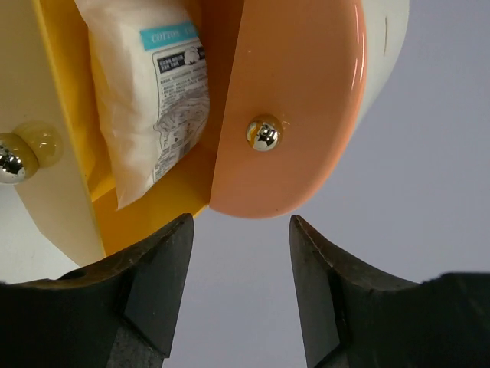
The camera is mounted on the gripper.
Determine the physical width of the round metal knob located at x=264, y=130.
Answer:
2.1 centimeters.
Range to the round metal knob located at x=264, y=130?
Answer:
18.2 centimeters.
